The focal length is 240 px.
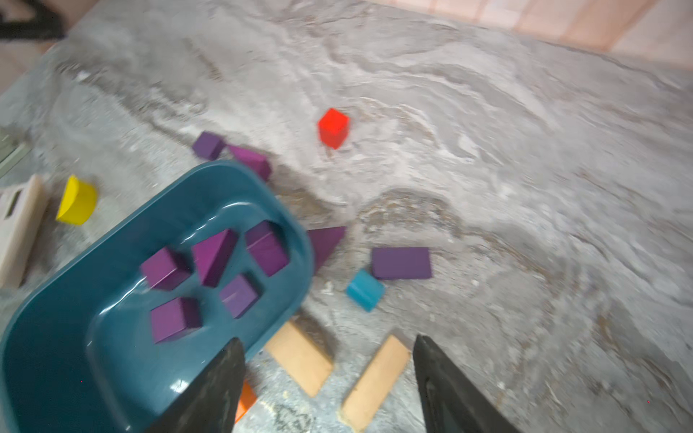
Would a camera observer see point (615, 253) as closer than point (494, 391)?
No

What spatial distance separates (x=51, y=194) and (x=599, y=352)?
0.646m

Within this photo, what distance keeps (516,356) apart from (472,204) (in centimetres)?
14.8

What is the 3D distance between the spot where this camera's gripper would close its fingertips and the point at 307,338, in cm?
14.1

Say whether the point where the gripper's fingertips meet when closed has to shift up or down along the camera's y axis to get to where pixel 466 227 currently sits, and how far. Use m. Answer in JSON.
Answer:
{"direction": "up", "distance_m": 0.035}

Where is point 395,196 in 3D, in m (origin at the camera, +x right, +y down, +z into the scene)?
(0.076, -0.019, 0.294)

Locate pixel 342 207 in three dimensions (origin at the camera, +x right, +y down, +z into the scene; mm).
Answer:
(12, -7, 293)

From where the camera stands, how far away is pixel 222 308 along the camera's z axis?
0.257 meters

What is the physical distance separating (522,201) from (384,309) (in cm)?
20.3

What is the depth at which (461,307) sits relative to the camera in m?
0.249

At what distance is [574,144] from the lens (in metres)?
0.306

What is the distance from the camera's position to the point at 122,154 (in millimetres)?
334

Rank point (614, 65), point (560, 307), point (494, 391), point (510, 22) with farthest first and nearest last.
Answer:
point (510, 22) → point (614, 65) → point (560, 307) → point (494, 391)

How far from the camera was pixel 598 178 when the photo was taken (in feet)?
0.950

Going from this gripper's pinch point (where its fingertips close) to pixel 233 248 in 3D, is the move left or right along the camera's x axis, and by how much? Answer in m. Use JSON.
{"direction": "left", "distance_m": 0.112}

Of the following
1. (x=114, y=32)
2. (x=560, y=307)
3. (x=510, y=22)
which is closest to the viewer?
(x=560, y=307)

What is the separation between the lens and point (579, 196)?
28.3cm

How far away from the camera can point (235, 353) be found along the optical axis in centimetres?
8.6

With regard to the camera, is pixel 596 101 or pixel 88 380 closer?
pixel 88 380

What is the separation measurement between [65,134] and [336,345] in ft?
1.539

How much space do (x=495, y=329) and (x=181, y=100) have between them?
488 millimetres

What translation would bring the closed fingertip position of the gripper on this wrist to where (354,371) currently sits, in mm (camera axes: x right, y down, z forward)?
(21, 92, 139)

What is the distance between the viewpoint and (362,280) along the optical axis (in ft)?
0.768

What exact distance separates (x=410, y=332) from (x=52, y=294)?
0.338 metres

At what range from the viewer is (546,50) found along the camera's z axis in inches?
14.25

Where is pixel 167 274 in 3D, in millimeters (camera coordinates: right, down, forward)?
(-165, 57, 243)
